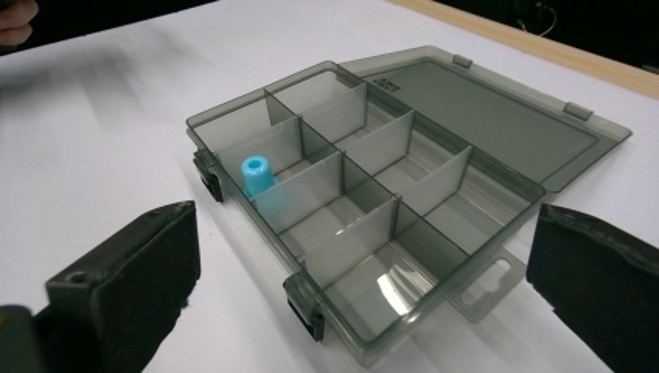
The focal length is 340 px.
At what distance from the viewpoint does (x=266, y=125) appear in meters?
0.286

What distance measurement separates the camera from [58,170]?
0.275m

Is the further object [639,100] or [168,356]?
[639,100]

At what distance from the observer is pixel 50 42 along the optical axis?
48.2cm

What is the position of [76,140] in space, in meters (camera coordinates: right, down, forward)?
(-0.226, -0.041, 0.301)

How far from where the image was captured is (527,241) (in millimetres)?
206

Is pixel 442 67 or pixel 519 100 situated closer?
pixel 519 100

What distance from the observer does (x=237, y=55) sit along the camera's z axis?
0.399 meters

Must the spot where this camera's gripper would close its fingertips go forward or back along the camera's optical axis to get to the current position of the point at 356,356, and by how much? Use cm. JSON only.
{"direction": "forward", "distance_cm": 4.2}

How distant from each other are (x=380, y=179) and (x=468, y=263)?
10.5cm

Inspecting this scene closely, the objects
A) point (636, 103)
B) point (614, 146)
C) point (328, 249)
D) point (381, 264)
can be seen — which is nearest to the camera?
point (328, 249)

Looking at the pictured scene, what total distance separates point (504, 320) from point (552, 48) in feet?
1.227

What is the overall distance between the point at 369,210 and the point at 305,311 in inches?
3.32

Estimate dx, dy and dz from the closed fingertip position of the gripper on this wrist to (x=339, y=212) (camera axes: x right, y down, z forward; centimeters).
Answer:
(-0.2, 1.1, 11.5)

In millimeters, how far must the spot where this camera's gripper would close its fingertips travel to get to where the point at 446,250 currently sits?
79

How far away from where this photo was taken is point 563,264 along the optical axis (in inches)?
2.96

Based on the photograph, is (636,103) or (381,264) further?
(636,103)

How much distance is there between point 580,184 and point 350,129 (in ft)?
0.559

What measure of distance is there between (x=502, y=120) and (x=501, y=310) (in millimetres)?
167

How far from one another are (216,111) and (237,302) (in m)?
0.138

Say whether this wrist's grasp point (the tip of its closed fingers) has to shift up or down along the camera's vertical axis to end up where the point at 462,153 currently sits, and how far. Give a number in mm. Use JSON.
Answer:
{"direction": "up", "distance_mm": 27}

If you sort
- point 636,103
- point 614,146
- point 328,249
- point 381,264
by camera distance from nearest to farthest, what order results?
point 328,249 → point 381,264 → point 614,146 → point 636,103

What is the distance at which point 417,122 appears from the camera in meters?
0.236

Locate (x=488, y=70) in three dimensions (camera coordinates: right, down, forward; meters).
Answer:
(0.154, -0.111, 0.323)

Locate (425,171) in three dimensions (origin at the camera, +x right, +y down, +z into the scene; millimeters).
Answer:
(71, -11, 248)

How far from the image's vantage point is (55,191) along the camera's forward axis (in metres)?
0.258

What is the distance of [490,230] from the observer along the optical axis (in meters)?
0.210
